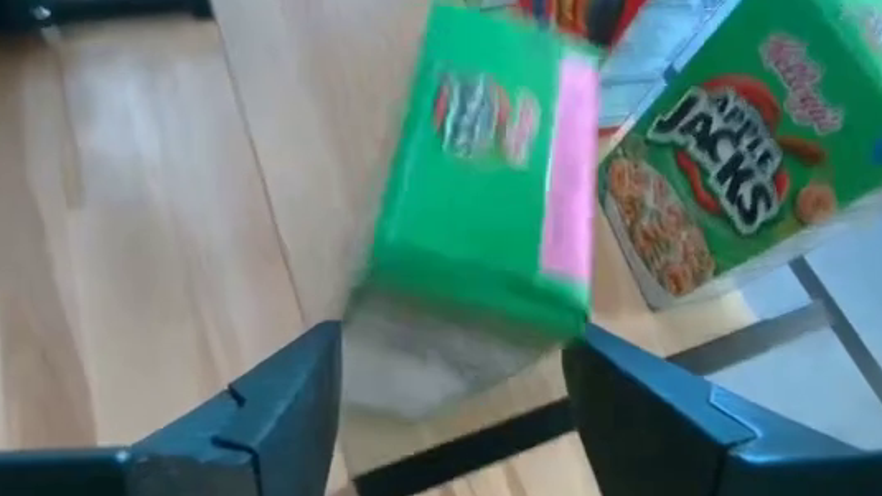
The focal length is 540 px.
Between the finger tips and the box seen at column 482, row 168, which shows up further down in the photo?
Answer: the finger tips
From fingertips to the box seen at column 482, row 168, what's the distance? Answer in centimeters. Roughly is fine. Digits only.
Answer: 3
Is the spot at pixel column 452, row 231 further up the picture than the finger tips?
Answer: yes
